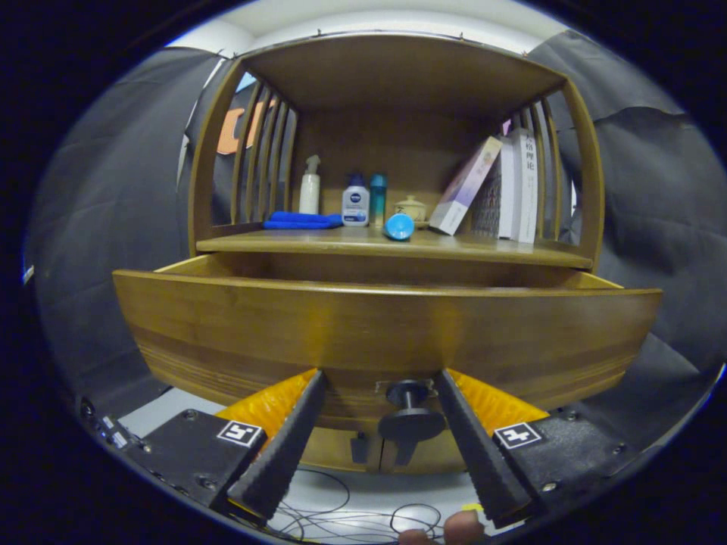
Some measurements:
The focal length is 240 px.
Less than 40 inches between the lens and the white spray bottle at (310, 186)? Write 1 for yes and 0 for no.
1
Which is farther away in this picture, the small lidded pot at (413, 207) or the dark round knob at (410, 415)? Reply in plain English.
The farther one is the small lidded pot.
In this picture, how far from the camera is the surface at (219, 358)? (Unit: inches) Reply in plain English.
5.9 inches, roughly.
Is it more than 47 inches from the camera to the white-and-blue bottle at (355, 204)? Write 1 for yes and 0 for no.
0
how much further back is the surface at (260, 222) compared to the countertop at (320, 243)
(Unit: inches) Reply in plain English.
Looks like 7.7 inches.
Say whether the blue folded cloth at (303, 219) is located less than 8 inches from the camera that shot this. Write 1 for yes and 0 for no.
0
